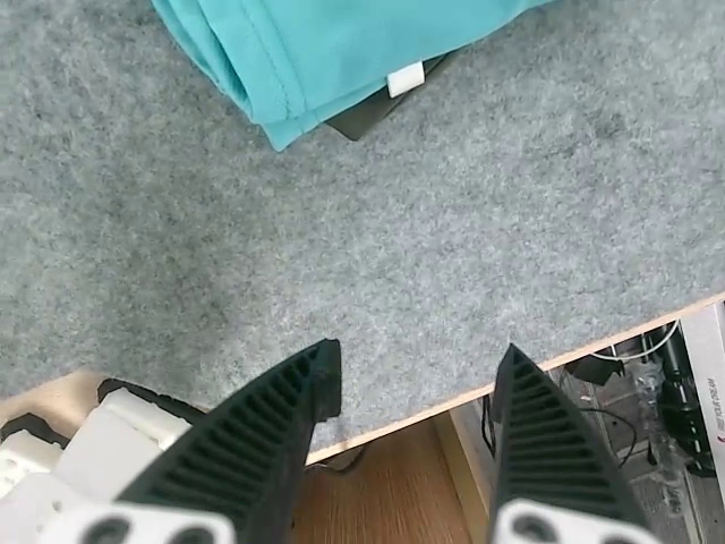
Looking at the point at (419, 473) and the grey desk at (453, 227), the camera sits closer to the grey desk at (453, 227).
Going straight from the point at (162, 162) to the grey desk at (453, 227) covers 0.130 meters.
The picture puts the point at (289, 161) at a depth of 0.219 meters.
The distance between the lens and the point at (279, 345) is 0.246 meters.
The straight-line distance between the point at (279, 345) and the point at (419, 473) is 0.217 meters.
